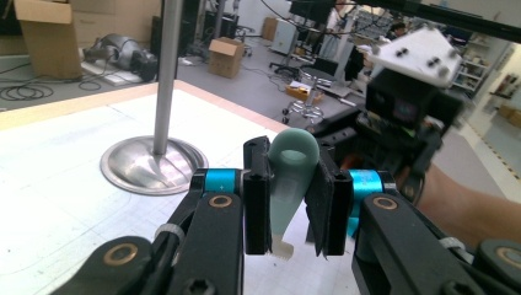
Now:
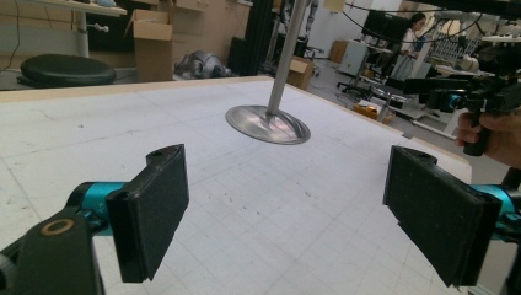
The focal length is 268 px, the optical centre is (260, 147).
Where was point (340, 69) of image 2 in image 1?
[273, 48]
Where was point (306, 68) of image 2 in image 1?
[236, 50]
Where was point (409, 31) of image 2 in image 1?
[333, 10]
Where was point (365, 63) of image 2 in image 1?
[296, 41]
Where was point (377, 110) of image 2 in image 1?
[308, 90]
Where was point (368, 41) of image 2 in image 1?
[296, 20]
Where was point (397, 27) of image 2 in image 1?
[322, 7]
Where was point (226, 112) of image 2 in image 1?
[102, 155]
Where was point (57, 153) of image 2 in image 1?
out of view
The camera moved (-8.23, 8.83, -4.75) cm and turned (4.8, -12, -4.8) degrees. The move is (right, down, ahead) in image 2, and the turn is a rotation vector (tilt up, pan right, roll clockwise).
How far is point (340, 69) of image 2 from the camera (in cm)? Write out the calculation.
In image 1: (273, 48)
Lens distortion: small
With the camera's turn undone = (273, 48) rotated by (-4.8, 12, 4.8) degrees = (337, 74)
Shift in y = 74 - 69 = 5 px, too small to triangulate
Depth by eye ≈ 385.1 cm
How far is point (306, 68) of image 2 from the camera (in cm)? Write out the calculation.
In image 1: (236, 50)
Lens distortion: small
With the camera's turn undone = (236, 50) rotated by (-4.8, 12, 4.8) degrees = (299, 75)
Shift in x = 299 - 306 = -7 px, too small to triangulate
Depth by eye ≈ 281.2 cm
